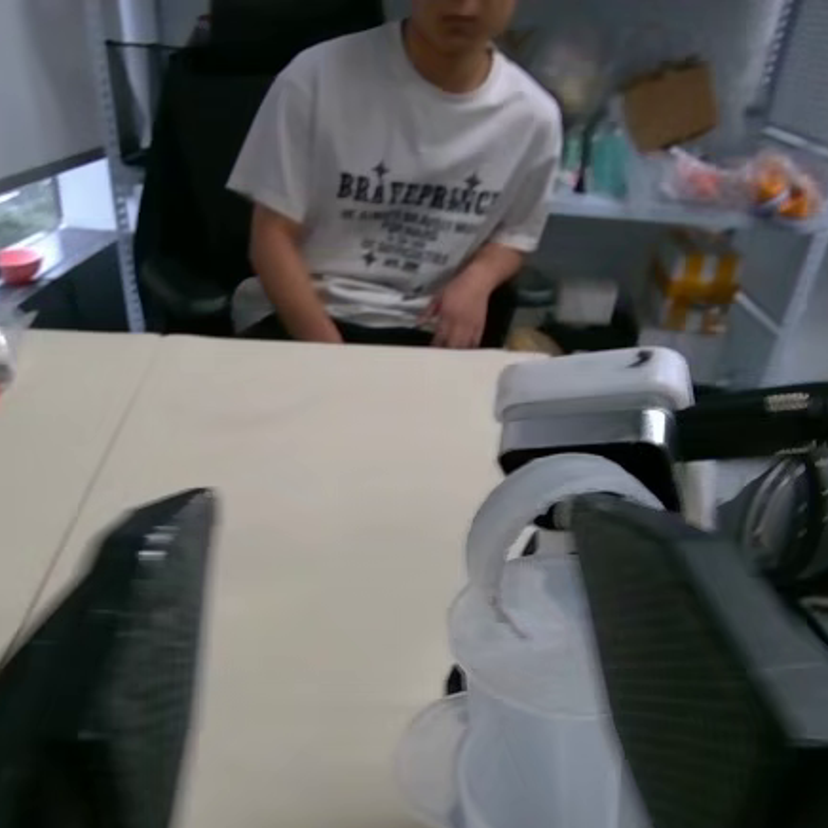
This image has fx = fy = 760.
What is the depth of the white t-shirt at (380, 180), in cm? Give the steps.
True size ≈ 42.0 cm
Endpoints: (302, 244), (519, 69)
Size in the image = √((519 - 302)² + (244 - 69)²) = 279 px
Depth = focal length · true size / size in the image = 760 · 42.0 / 279 = 114.4 cm
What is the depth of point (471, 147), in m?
1.118
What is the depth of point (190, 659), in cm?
8.7
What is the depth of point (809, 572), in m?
0.292
